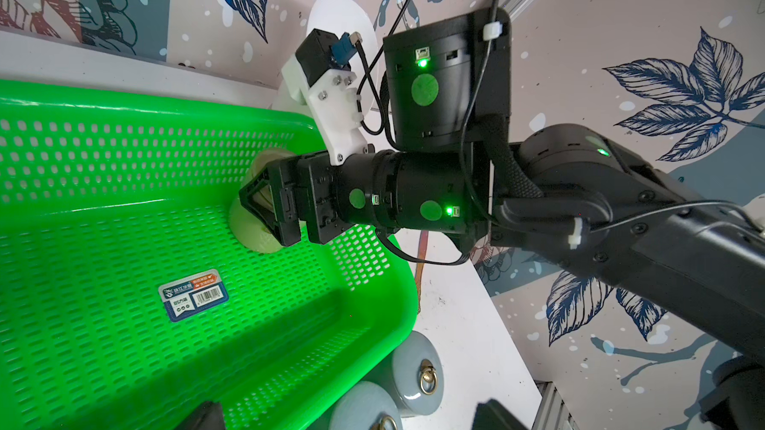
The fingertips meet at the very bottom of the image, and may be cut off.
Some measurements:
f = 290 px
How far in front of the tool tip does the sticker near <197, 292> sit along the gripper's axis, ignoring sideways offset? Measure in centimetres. Roughly 17.1 centimetres.
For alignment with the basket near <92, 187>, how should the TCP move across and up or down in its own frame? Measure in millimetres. The sideways and vertical offset from the gripper's axis to the basket near <92, 187> is 216 millimetres to the left and 22 millimetres up.
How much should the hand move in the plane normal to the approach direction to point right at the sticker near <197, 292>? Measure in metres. Shift 0.149 metres to the left and 0.075 metres down.
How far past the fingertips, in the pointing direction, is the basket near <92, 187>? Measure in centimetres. It's 17.4 centimetres.
